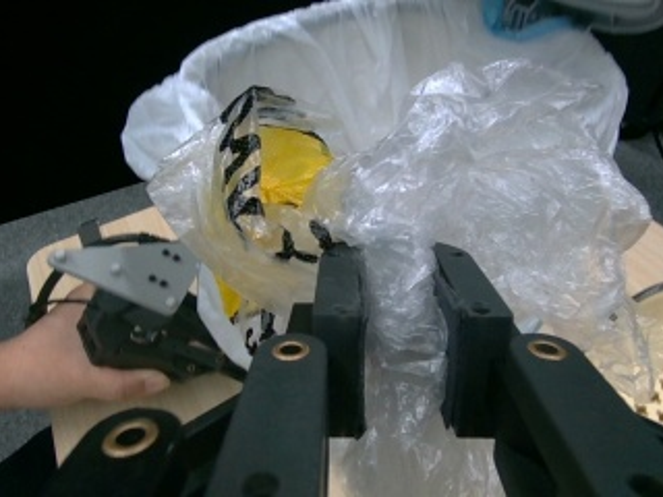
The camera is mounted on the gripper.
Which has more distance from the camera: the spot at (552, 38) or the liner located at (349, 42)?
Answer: liner located at (349, 42)
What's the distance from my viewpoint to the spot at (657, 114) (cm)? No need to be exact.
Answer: 152
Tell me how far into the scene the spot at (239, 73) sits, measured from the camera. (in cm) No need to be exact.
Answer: 27
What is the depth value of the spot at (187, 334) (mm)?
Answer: 313
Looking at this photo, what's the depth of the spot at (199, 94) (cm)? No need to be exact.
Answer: 22
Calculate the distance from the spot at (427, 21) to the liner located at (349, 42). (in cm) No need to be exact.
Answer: 5
